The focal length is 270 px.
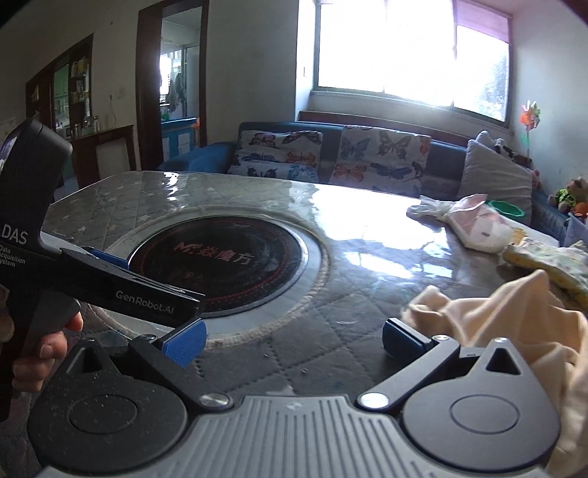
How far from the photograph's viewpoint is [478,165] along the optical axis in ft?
4.879

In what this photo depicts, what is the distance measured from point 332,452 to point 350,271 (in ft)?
0.908

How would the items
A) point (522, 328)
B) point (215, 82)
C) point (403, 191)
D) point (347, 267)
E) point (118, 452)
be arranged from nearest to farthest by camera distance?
point (118, 452) → point (522, 328) → point (347, 267) → point (403, 191) → point (215, 82)

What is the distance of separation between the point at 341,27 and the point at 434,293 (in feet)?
9.636

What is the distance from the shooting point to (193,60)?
321.6cm

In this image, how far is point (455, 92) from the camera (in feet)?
6.610

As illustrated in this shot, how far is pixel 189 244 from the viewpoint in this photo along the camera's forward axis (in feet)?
1.190

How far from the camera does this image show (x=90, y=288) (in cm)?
11.5

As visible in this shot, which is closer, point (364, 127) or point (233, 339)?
point (233, 339)

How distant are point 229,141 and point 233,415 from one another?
2.328 m

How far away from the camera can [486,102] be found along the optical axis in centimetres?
193.6

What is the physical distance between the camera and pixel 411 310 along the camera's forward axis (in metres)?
0.204

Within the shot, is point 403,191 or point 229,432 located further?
point 403,191

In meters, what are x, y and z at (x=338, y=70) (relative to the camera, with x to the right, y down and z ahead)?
(0.446, -1.847, 2.260)

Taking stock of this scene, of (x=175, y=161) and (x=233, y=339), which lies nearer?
(x=233, y=339)

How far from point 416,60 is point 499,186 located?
1568 millimetres

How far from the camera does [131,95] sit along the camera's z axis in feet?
6.849

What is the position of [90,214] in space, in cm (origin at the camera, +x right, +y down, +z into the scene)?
(-42.9, -8.5, 45.6)

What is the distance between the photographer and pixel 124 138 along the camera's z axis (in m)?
2.301

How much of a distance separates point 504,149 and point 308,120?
159.8cm

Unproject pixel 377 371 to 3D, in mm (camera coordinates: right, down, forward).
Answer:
(65, 90, 192)

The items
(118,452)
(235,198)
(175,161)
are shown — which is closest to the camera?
(118,452)

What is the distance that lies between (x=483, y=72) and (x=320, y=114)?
1.853 meters
